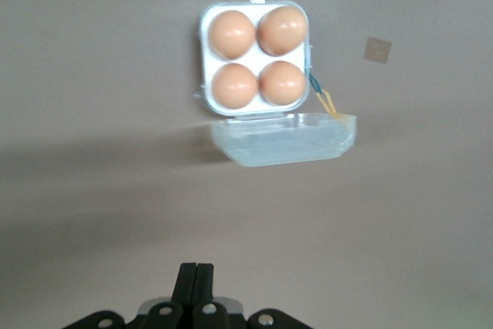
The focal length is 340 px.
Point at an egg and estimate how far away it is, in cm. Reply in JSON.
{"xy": [231, 34], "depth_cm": 29.2}
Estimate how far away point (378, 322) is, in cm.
45.8
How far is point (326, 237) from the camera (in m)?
0.414
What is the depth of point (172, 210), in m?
0.372
